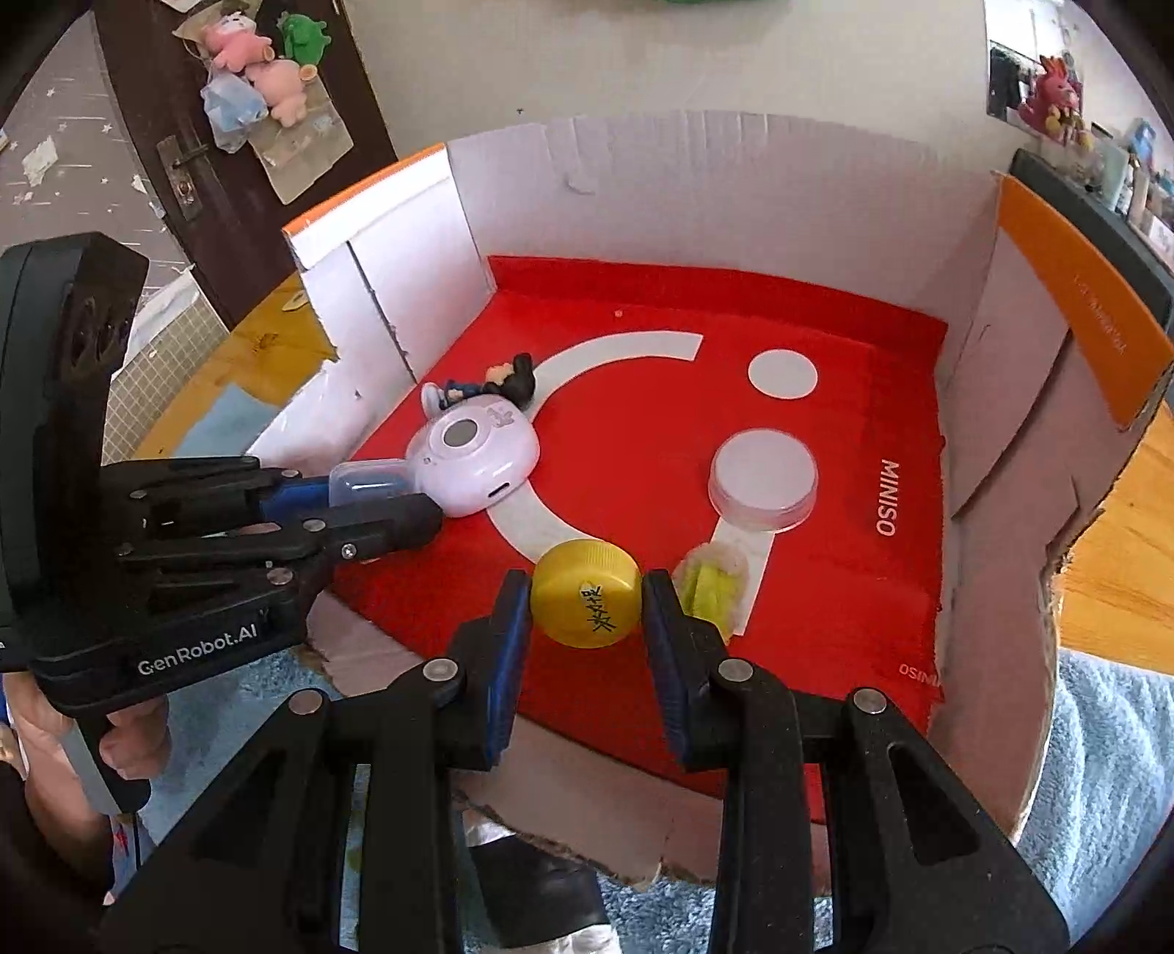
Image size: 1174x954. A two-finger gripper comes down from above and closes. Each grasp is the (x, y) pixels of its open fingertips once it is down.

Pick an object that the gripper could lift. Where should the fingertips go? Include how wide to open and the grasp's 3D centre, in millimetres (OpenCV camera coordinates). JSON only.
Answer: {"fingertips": [[682, 466], [843, 501]], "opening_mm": 61, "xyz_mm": [64, 5, 152]}

